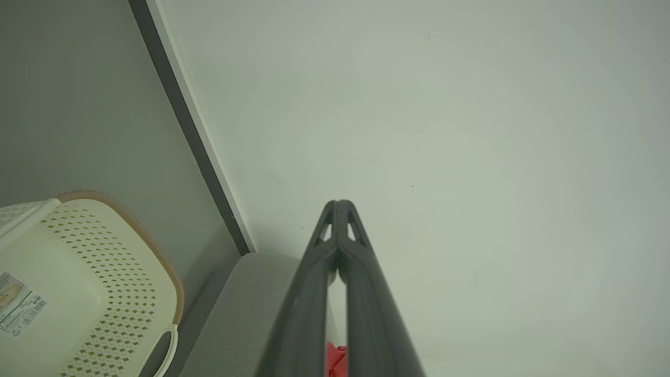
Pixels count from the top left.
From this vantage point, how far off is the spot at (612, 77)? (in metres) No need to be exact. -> 0.40m
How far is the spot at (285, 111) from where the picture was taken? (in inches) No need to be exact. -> 23in
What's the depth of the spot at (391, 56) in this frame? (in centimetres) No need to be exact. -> 44cm
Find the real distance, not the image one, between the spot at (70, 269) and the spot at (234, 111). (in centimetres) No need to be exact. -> 42cm
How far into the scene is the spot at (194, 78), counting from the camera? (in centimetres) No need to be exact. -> 55cm
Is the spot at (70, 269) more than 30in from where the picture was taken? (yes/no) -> no
